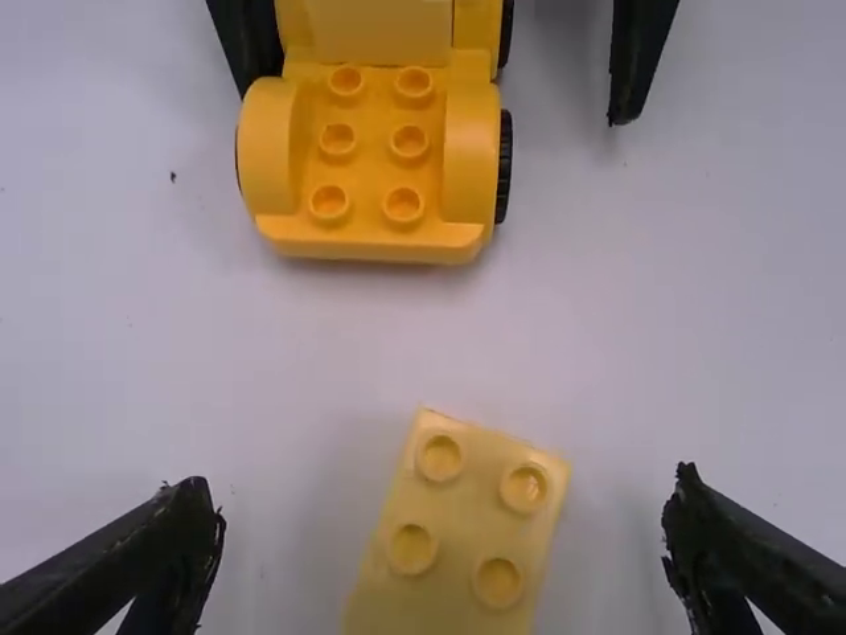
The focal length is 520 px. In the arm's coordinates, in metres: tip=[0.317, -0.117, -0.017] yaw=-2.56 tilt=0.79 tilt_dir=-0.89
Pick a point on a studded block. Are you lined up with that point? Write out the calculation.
Studded block: pixel (469, 523)
Spot straight below the gripper: (437, 509)
Gap right in the image ≈ 0.006 m
Gap up in the image ≈ -0.002 m
Image right, in the arm's axes = (cos(yaw), sin(yaw)) = (cos(-2.56), sin(-2.56)) = (-0.836, -0.549)
Image up, in the arm's axes = (-sin(yaw), cos(yaw)) = (0.549, -0.836)
Move = gap right * image right + gap up * image up = 0.006 * (-0.836, -0.549) + (-0.002) * (0.549, -0.836) = (-0.006, -0.002) m
Goal = tip + move = (0.317, -0.117) + (-0.006, -0.002) = (0.311, -0.119) m
Distance to move = sqrt((-0.006)^2 + (-0.002)^2) = 0.006 m
Lined up (within 0.02 m)? 0.006 < 0.02, so yes
